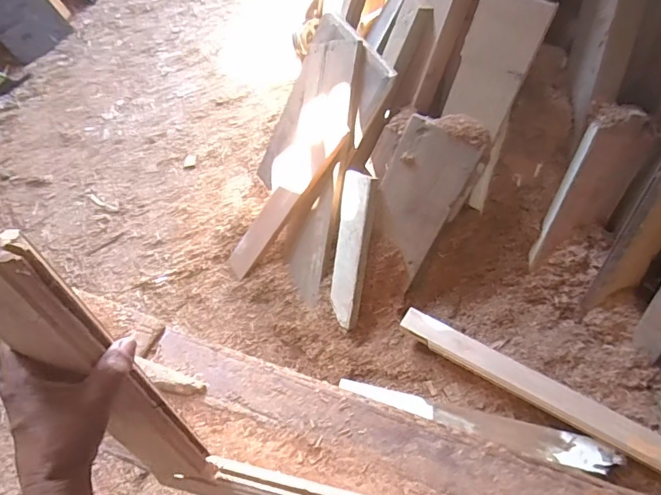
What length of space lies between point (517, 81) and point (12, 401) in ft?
3.256

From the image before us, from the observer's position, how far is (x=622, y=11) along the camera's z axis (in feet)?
2.759

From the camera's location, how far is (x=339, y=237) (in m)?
1.299

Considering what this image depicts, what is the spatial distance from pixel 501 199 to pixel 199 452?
94.3 centimetres

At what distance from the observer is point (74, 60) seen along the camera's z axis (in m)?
2.118

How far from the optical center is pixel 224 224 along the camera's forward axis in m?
1.582

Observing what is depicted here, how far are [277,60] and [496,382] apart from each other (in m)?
1.524

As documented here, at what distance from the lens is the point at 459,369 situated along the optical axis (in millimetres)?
1197

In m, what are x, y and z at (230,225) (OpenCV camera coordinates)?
(-0.326, -0.073, 1.569)

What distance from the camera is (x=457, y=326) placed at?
1274 mm

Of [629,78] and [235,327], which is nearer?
[629,78]

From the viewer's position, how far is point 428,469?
636mm

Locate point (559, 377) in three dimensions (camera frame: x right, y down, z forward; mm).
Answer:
(547, 312, 1111)

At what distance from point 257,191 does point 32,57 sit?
1313 mm

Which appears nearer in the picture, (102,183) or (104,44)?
(102,183)

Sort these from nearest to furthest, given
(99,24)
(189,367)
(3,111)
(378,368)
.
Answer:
(189,367) → (378,368) → (3,111) → (99,24)

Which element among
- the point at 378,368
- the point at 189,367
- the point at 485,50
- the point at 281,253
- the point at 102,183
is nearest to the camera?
the point at 189,367

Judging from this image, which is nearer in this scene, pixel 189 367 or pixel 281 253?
pixel 189 367

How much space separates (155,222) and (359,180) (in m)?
0.815

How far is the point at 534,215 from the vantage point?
1153mm

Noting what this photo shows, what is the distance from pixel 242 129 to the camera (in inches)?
72.46

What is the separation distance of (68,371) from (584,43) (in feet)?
3.449

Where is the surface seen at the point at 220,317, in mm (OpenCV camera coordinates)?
(-334, 214, 1470)
